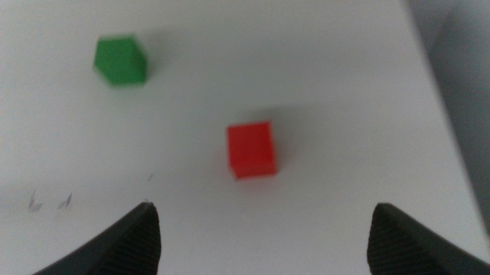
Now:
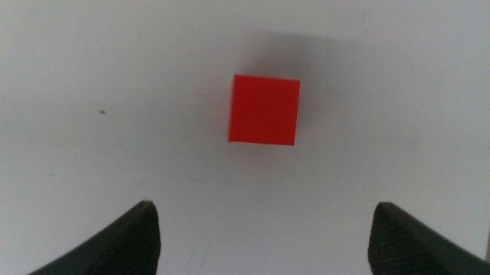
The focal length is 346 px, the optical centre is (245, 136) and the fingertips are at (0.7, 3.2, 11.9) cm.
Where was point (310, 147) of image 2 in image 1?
[298, 175]
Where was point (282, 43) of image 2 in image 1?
[261, 114]
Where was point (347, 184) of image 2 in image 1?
[336, 198]
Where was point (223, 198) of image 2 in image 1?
[240, 224]
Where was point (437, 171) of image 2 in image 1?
[408, 176]
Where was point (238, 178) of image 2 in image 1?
[248, 206]
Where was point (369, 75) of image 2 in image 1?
[328, 121]
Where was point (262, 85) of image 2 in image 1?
[244, 127]
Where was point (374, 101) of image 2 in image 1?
[337, 136]
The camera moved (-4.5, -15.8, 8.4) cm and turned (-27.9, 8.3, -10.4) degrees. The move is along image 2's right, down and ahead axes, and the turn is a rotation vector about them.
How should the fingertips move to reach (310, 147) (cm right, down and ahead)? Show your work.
Same point in image 1: (298, 175)
Lens distortion: small
With the camera's turn undone = (298, 175) rotated by (27.9, -8.3, 10.4) degrees = (256, 6)
Disparity in y = 6 − 147 = -141 px
Pixels from centre = 6 − 136 = -130 px
Depth = (focal length × move down − pixels from centre × move ahead) / disparity = (346 × (-15.8) − (-130) × 8.4) / (-141) = (-5466.8 − (-1092)) / (-141) = -4374.8 / (-141) = 31.0 cm
Right of the camera = (x − centre x) × depth / focal length = (310 − 245) × 31.0 / 346 = 5.8 cm
Down from the camera = (y − centre y) × depth / focal length = (147 − 136) × 31.0 / 346 = 1.0 cm
From the fingertips = (right, down, depth) − fingertips = (5.8, 1.0, 31.0) − (0.7, 3.2, 11.9) = (5.1, -2.2, 19.1) cm
Is that point where the fingertips would close? no
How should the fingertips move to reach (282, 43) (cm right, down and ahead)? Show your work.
Same point in image 1: (261, 114)
Lens distortion: small
With the camera's turn undone = (261, 114) rotated by (27.9, -8.3, 10.4) degrees = (230, -77)
Disparity in y = -77 − 43 = -120 px
Pixels from centre = -77 − 136 = -213 px
Depth = (focal length × move down − pixels from centre × move ahead) / disparity = (346 × (-15.8) − (-213) × 8.4) / (-120) = (-5466.8 − (-1789.2)) / (-120) = -3677.6 / (-120) = 30.6 cm
Right of the camera = (x − centre x) × depth / focal length = (282 − 245) × 30.6 / 346 = 3.3 cm
Down from the camera = (y − centre y) × depth / focal length = (43 − 136) × 30.6 / 346 = -8.2 cm
From the fingertips = (right, down, depth) − fingertips = (3.3, -8.2, 30.6) − (0.7, 3.2, 11.9) = (2.6, -11.4, 18.7) cm
Is that point where the fingertips would close? no
